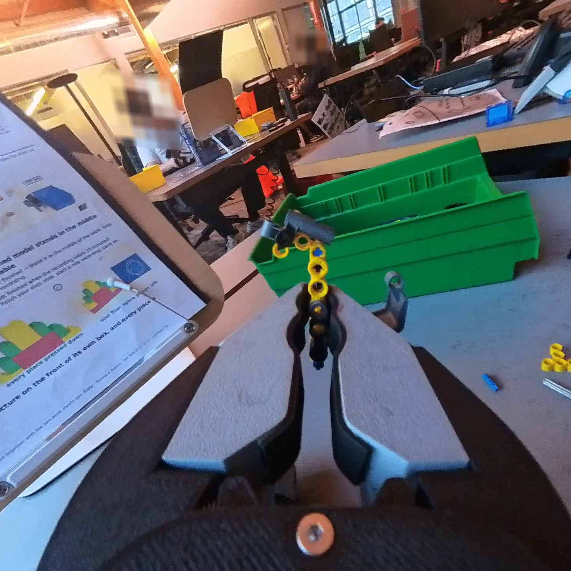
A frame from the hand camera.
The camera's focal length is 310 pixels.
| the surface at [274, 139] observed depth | 2039 millimetres |
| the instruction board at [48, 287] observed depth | 326 millimetres |
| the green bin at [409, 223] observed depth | 296 millimetres |
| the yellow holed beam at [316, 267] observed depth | 144 millimetres |
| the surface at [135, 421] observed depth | 73 millimetres |
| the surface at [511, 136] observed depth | 457 millimetres |
